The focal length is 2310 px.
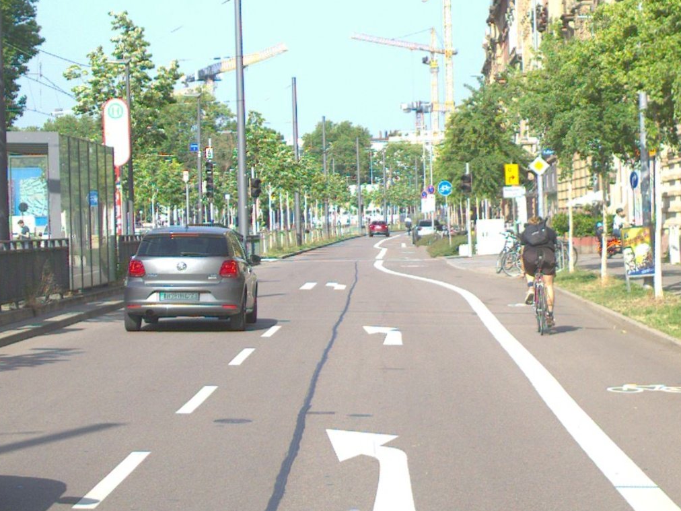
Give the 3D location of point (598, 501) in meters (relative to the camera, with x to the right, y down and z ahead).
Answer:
(1.45, 1.37, 12.97)

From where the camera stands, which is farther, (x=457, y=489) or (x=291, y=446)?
(x=291, y=446)

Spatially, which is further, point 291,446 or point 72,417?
point 72,417

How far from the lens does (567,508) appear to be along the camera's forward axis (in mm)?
12589

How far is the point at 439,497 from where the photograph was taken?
42.6 ft

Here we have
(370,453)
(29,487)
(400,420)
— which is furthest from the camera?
(400,420)

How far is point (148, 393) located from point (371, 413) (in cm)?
259

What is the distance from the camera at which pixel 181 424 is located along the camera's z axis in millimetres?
17352

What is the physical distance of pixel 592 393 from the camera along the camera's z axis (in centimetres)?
2053

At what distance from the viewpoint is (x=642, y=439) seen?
53.5 feet

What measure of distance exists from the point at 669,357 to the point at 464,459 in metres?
10.6

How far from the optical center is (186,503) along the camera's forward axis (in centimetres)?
1266

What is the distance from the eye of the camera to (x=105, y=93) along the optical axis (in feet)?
165

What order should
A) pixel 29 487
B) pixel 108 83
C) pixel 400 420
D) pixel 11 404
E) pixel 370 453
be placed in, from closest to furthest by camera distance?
pixel 29 487, pixel 370 453, pixel 400 420, pixel 11 404, pixel 108 83

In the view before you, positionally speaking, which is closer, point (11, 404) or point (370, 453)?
point (370, 453)

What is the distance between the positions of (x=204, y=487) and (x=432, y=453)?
2493 mm

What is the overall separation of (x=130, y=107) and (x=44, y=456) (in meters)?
33.0

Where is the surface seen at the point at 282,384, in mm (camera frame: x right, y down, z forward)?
(-528, 1183, 21238)

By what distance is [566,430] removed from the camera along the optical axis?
674 inches

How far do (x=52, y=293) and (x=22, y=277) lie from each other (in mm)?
2050

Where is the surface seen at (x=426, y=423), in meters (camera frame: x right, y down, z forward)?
(0.66, 1.27, 17.56)

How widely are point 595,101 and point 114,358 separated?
16140 millimetres

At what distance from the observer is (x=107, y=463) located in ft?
48.2
